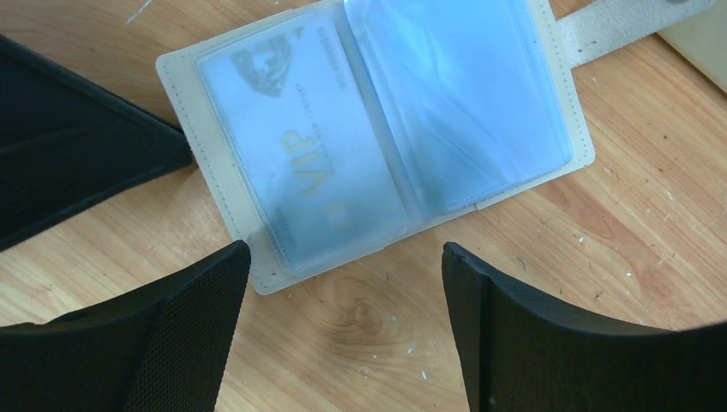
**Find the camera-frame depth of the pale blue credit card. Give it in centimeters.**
Around 14.5 centimeters.

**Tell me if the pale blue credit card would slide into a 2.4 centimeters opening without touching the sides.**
no

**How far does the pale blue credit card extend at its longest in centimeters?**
I'd say 9.5 centimeters.

